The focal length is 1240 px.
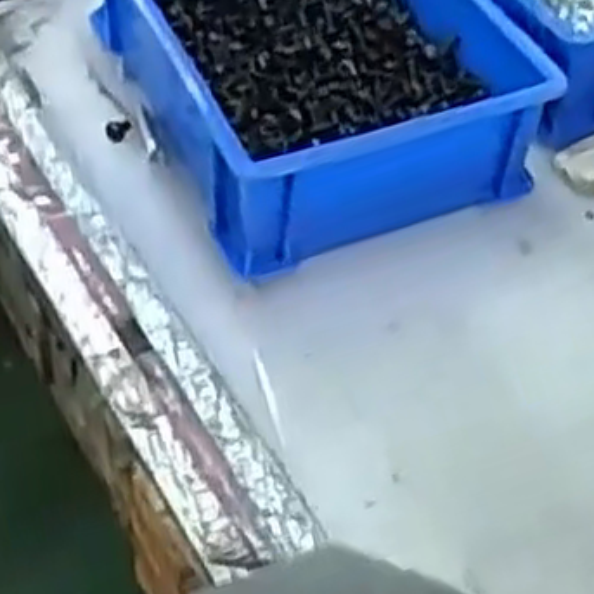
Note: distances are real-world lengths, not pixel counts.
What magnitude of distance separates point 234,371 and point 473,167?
0.132m

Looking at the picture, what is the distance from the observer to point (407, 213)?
519 millimetres

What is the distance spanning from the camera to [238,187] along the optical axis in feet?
1.499

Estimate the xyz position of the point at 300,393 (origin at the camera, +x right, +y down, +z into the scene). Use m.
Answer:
(0.001, 0.035, 0.461)

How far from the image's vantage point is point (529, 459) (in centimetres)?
44.8

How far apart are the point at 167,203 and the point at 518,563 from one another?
8.22 inches

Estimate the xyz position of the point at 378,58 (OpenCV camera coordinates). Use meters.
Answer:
(0.037, -0.108, 0.553)

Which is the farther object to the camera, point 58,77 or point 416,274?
point 58,77

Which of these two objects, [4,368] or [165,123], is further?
[4,368]

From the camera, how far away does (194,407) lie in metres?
0.454

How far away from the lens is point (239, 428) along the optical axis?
1.472ft

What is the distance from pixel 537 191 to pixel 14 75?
24.3 cm

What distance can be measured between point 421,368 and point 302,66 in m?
0.157

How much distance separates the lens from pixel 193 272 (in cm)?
49.9

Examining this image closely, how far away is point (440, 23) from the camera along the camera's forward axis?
1.826 feet

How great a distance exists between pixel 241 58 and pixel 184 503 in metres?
0.215

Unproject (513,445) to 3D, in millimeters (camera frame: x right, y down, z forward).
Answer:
(78, 54, 452)

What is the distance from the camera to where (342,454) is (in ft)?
1.463

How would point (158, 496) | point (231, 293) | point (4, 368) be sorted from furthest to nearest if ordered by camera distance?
point (4, 368)
point (231, 293)
point (158, 496)

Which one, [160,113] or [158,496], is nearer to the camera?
[158,496]

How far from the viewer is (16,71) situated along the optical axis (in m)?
0.572

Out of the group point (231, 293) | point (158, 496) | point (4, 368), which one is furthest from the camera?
point (4, 368)

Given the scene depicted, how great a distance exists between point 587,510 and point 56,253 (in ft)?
0.752
